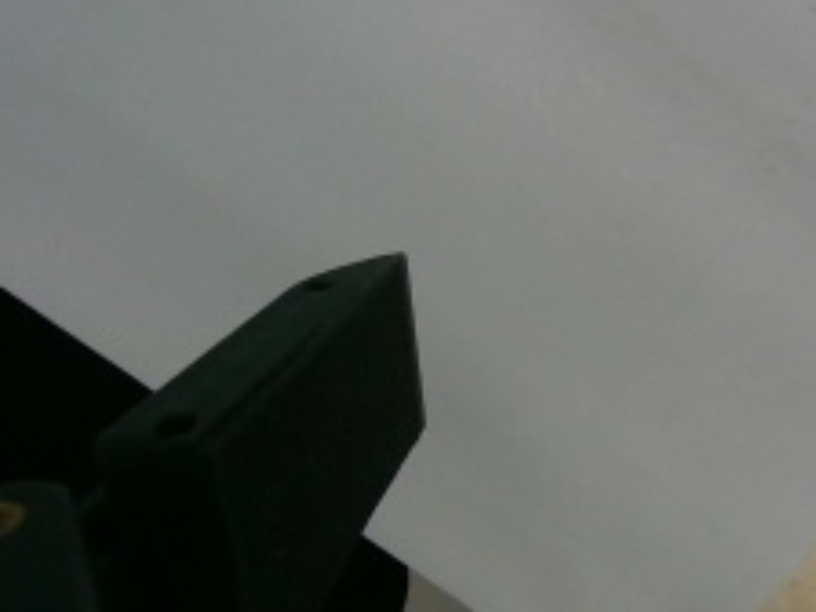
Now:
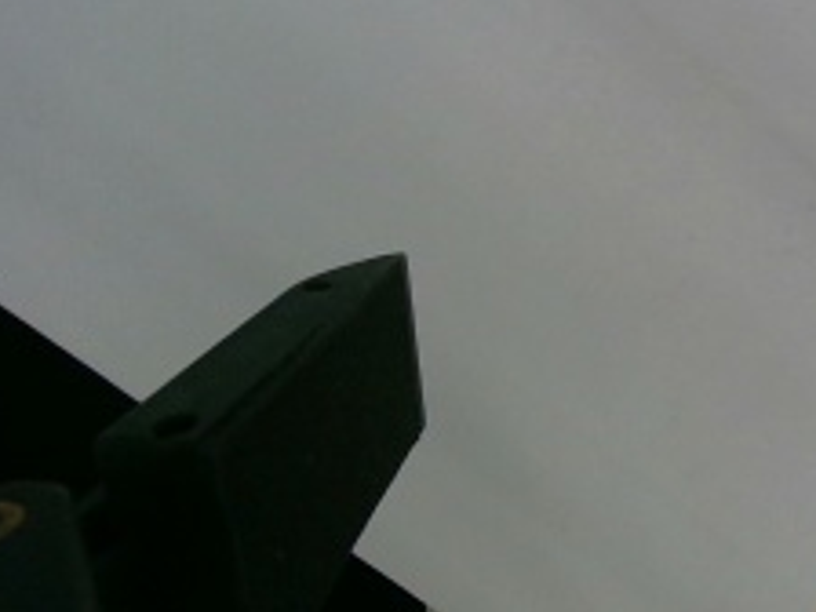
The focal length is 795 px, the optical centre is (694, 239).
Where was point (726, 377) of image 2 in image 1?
[704, 306]
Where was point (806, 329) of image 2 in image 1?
[790, 255]
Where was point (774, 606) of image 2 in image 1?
[758, 553]
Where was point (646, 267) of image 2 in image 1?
[616, 187]
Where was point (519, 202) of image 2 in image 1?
[477, 115]
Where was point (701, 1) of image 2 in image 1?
out of view
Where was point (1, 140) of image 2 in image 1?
out of view
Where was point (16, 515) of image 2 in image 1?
on the gripper
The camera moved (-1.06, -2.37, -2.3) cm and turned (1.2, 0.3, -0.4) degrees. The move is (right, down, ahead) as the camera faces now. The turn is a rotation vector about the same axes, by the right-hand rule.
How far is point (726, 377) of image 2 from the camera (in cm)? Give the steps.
In image 1: (704, 306)
Lens distortion: small
Corrected for the turn = (704, 306) rotated by (-1.2, -0.3, 0.4) degrees = (699, 323)
Parallax in y = 323 − 377 = -54 px
Pixels from centre = 323 − 239 = 84 px
Depth = (focal length × move down − pixels from centre × move ahead) ÷ parallax = (795 × (-2.37) − 84 × (-2.3)) ÷ (-54) = (-1884.15 − (-193.2)) ÷ (-54) = -1690.95 ÷ (-54) = 31.3 cm
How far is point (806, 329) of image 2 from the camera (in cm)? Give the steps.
In image 1: (790, 255)
Lens distortion: small
Corrected for the turn = (790, 255) rotated by (-1.2, -0.3, 0.4) degrees = (786, 272)
Parallax in y = 272 − 329 = -57 px
Pixels from centre = 272 − 239 = 33 px
Depth = (focal length × move down − pixels from centre × move ahead) ÷ parallax = (795 × (-2.37) − 33 × (-2.3)) ÷ (-57) = (-1884.15 − (-75.9)) ÷ (-57) = -1808.25 ÷ (-57) = 31.7 cm
